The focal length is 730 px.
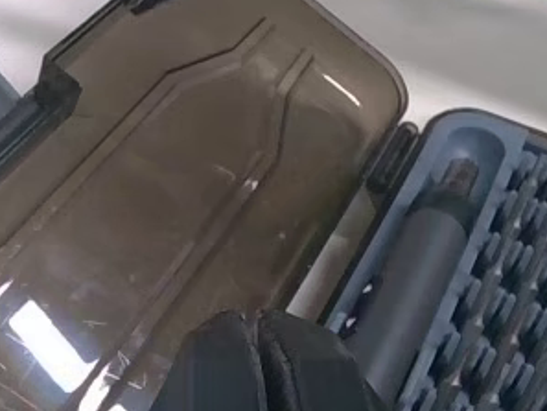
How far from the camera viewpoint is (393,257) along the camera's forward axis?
18.6cm

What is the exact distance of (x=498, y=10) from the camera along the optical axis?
28.8 cm

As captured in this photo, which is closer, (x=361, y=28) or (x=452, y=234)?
(x=452, y=234)

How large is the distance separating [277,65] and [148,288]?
0.310ft

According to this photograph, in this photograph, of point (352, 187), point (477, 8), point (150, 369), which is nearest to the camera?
point (150, 369)

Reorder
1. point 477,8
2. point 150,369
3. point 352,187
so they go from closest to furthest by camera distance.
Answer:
point 150,369, point 352,187, point 477,8

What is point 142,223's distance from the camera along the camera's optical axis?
0.641 ft

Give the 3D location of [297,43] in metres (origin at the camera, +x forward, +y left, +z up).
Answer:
(0.250, -0.007, 0.053)

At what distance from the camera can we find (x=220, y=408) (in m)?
0.069

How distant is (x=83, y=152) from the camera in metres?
0.204

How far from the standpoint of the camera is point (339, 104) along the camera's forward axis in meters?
0.239

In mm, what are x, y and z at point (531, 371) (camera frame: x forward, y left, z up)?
(170, -58, -38)

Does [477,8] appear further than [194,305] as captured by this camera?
Yes

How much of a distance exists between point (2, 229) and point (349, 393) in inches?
5.32

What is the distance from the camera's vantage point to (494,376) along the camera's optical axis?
16.4cm

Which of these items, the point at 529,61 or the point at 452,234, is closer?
the point at 452,234

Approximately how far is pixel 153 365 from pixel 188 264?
3.1 centimetres

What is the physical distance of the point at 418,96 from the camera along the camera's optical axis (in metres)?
0.251

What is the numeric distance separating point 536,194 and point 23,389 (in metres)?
0.143

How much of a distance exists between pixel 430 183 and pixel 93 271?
0.307 ft

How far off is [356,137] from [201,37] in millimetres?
60

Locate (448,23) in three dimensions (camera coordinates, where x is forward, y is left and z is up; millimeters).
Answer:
(279, -62, 65)

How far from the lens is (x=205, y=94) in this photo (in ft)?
0.747
